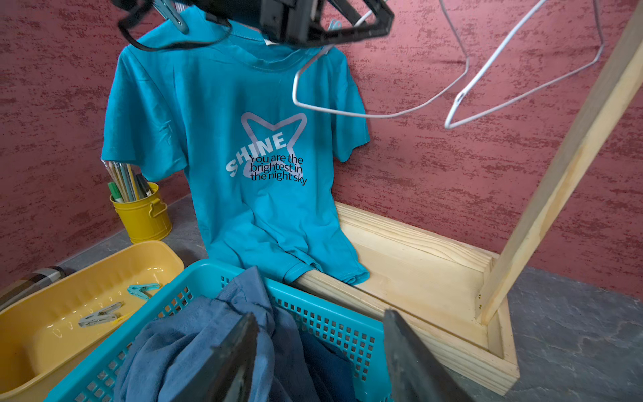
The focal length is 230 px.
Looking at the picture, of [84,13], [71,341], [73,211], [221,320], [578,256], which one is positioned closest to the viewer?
[221,320]

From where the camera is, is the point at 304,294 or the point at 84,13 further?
the point at 84,13

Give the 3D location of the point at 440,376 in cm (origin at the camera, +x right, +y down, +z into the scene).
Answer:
(3.5, 4.8, 6.5)

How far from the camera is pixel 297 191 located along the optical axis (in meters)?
0.544

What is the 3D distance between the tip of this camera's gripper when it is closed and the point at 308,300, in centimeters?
24.1

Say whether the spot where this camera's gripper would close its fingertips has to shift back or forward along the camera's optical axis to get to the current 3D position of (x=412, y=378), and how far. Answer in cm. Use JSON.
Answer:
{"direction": "back", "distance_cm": 2.9}

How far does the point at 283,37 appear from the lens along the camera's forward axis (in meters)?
0.163

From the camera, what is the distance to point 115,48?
0.551 metres

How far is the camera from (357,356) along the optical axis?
0.311 meters

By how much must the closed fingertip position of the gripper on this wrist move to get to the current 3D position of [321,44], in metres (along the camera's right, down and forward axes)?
(0.003, -0.161, 0.080)

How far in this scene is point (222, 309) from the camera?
0.956 feet

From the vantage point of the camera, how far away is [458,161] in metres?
0.486

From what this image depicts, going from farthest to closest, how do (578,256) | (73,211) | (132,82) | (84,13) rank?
(73,211) > (84,13) > (578,256) > (132,82)

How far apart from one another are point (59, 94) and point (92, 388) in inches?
22.22

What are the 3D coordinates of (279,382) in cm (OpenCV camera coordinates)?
(-3.7, 17.0, 22.1)

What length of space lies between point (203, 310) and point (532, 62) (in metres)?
0.620

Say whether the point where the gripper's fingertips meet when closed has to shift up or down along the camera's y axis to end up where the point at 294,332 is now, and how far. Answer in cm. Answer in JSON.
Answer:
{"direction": "down", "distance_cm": 11.1}

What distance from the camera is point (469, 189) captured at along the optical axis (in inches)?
19.70

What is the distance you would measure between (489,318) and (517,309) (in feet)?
0.316

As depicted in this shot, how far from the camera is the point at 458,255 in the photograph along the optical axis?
49.8 centimetres

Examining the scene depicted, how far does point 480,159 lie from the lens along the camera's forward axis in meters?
0.465

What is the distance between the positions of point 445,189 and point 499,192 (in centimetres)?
9.8

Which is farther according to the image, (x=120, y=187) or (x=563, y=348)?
(x=120, y=187)

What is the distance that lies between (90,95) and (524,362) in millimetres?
999

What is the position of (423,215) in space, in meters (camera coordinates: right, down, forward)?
(0.272, 0.044, 0.580)

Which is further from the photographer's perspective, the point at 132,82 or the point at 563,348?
the point at 563,348

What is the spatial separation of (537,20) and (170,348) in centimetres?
63.9
